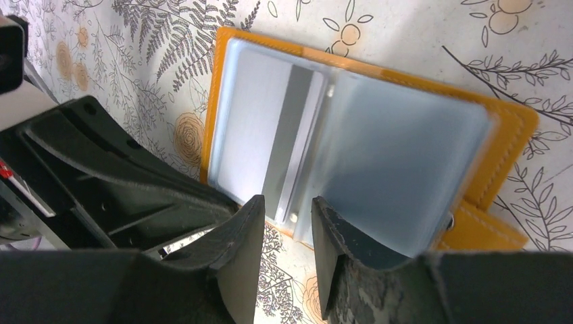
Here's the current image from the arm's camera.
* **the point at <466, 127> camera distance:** 11 centimeters
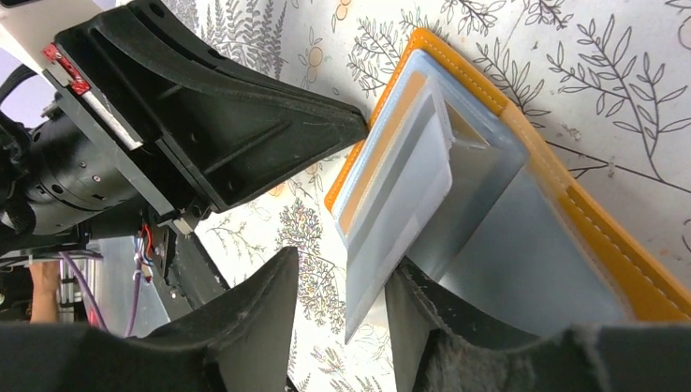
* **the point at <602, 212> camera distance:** 12 centimeters
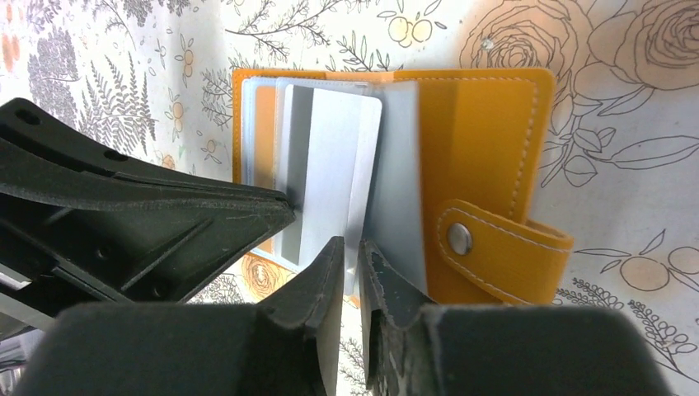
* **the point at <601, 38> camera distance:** 10 centimeters
